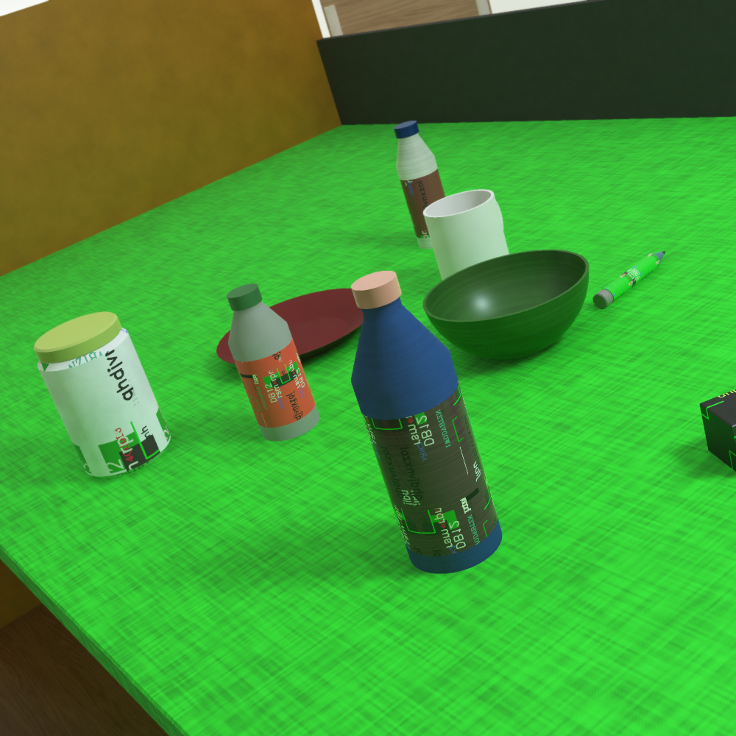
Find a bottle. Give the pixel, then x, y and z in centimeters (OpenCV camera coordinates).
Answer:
(269, 367), at (-8.9, 0.0, 97.8)

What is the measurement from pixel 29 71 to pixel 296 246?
0.72 metres

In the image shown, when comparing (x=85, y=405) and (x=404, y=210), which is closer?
(x=85, y=405)

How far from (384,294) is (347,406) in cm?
36.5

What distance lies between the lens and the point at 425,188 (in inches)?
53.56

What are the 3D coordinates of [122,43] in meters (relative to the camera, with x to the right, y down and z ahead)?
(-0.463, -0.613, 2.037)

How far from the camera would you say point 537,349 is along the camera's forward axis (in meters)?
1.00

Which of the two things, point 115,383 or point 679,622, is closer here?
point 679,622

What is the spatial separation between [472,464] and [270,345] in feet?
1.00

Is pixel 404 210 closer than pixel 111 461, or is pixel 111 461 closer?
pixel 111 461

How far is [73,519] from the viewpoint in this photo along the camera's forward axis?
98.6 cm

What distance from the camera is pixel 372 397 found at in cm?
69.5

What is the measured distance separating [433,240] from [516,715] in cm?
68.1

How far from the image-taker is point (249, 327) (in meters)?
0.97

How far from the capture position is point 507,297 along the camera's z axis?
1.10 m

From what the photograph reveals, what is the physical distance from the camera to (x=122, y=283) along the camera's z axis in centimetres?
168.4

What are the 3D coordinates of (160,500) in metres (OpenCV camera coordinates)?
(-0.187, 0.119, 0.971)

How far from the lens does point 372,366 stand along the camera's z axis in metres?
0.69
